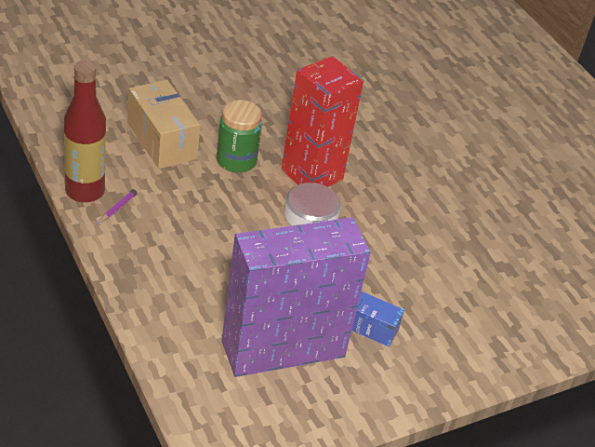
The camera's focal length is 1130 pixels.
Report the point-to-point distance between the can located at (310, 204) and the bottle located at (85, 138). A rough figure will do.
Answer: About 0.4 m apart.
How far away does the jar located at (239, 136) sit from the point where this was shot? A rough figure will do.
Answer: Maybe 1.8 m.
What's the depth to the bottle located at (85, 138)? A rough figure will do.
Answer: Its depth is about 1.6 m.
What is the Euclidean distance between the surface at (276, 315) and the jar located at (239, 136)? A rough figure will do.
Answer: Estimated: 0.4 m.
